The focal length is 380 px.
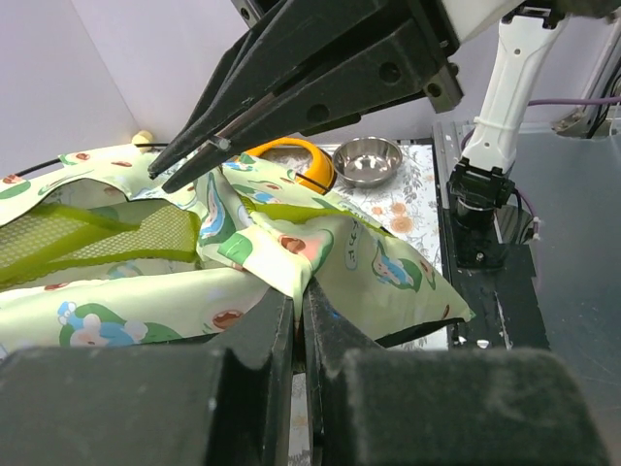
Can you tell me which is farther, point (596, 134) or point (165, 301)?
point (596, 134)

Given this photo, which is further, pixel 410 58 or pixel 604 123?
pixel 604 123

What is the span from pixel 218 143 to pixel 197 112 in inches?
1.41

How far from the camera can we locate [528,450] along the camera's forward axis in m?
0.029

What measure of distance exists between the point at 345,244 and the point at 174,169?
98 millimetres

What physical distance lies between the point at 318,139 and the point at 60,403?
909 mm

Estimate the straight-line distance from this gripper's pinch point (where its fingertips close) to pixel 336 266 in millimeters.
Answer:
27

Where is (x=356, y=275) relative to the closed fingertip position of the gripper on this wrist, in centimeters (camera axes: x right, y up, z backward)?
(2.8, -0.1, -3.8)

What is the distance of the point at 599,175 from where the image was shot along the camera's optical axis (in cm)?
69.5

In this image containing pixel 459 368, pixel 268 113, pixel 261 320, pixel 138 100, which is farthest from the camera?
pixel 138 100

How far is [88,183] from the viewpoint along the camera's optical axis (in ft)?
0.750

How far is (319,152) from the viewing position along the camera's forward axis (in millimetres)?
803

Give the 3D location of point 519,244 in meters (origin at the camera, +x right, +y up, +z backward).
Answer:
(0.358, -0.013, -0.624)

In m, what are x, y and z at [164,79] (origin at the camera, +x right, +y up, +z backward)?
(-0.319, 0.362, -0.870)

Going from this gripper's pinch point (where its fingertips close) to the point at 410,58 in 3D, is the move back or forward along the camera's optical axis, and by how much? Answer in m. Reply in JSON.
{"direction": "back", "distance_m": 0.023}

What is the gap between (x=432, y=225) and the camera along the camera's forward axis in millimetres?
679

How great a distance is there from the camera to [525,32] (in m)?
0.427

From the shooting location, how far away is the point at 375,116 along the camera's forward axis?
85.7 cm

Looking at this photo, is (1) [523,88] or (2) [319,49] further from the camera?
(1) [523,88]

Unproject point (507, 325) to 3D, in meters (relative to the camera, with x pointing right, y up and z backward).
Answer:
(0.294, -0.128, -0.540)

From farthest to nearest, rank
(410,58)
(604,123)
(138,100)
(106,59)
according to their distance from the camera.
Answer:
(138,100) → (106,59) → (604,123) → (410,58)

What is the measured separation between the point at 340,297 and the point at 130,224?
0.480 feet

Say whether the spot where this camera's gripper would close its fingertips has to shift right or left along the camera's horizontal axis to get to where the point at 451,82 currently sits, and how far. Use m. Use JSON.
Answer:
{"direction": "right", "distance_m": 0.059}

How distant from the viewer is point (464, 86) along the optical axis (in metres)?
0.785

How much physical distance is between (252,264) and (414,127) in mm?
824

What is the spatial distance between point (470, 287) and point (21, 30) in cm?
89.8

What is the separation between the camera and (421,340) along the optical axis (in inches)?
21.58
